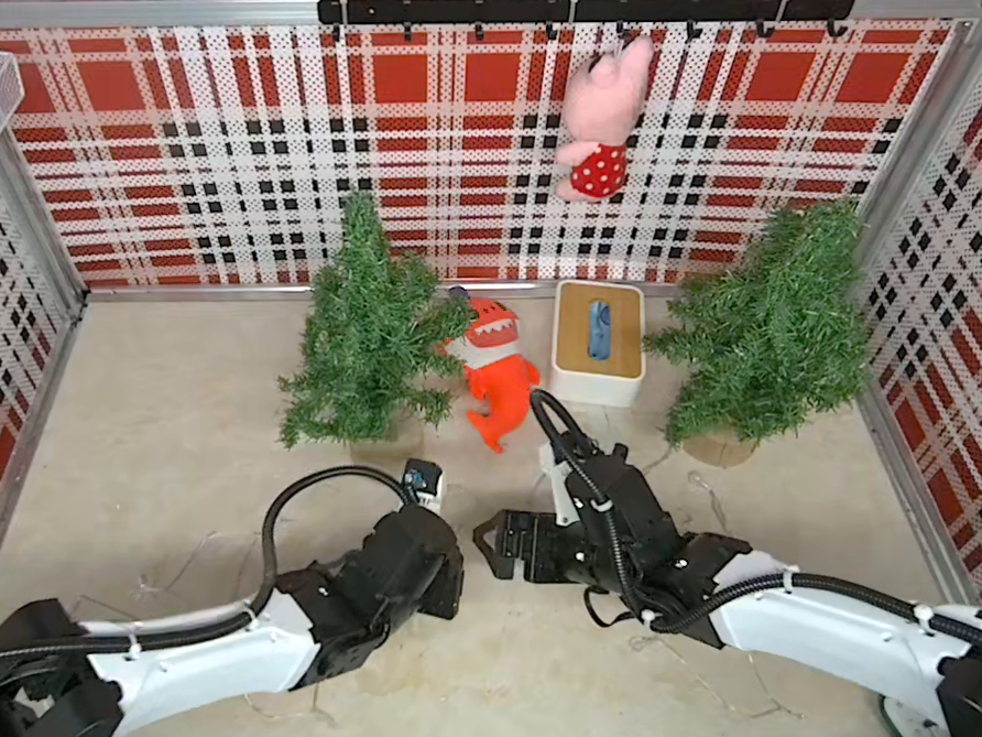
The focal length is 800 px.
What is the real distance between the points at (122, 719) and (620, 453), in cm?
45.8
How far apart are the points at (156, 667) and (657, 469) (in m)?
0.717
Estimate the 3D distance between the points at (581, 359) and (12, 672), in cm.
79.1
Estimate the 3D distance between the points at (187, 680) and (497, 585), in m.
0.490
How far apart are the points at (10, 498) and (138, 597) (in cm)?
28.3
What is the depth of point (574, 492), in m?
0.687
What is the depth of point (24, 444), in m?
1.132
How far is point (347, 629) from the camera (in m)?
0.619
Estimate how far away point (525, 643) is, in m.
0.900
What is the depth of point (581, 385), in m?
1.080
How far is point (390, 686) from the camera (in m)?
0.852
